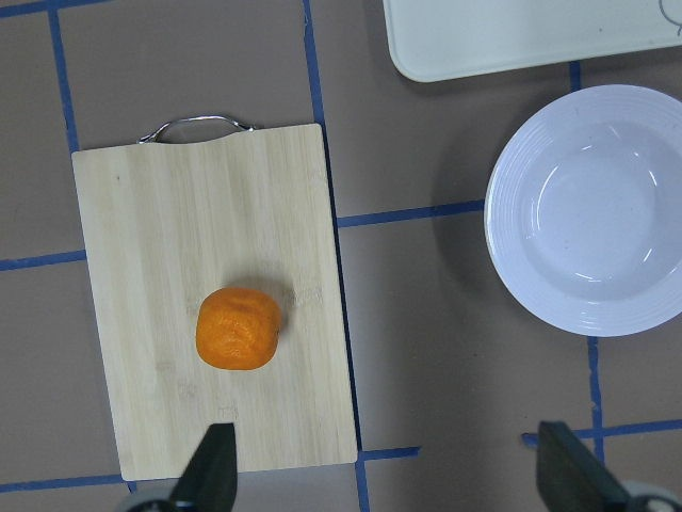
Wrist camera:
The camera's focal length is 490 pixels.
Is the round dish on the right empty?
Yes, it's empty.
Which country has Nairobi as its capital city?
Kenya
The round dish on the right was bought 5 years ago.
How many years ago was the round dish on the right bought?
It was bought 5 years ago.
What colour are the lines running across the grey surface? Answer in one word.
Blue
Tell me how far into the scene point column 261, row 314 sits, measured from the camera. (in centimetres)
Maybe 42.6cm.
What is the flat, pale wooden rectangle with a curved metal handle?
It is a cutting board.
